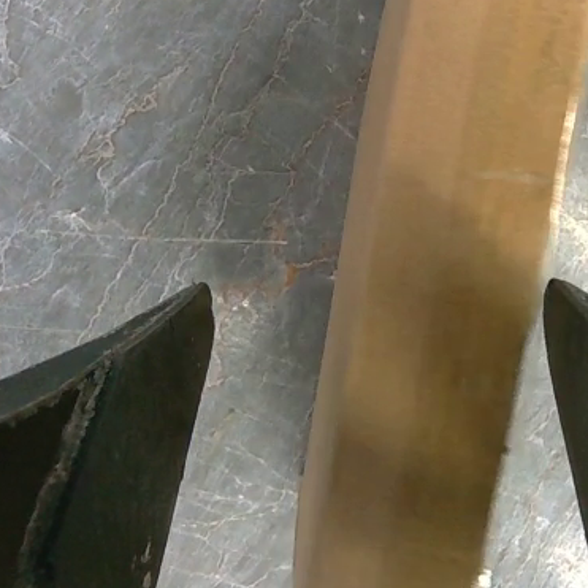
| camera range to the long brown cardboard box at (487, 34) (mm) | 110 |
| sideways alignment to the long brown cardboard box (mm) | right: 20 |
